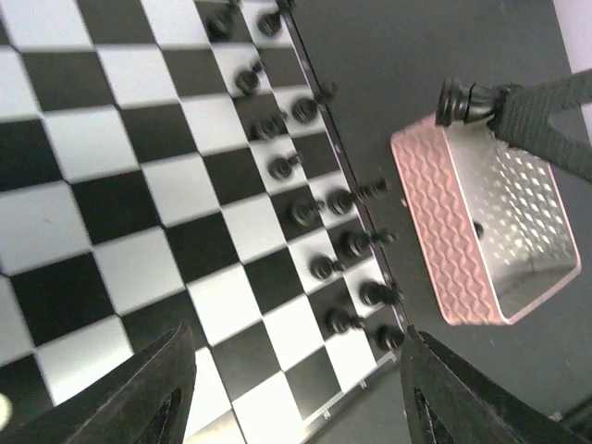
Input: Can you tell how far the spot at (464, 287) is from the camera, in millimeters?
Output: 275 millimeters.
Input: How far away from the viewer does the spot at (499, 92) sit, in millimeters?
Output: 126 millimeters.
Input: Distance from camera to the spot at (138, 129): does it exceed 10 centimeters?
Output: Yes.
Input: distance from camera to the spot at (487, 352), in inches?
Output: 12.9 inches.
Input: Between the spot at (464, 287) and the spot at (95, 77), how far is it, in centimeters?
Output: 27.4 centimeters.
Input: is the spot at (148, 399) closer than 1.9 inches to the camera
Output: No.
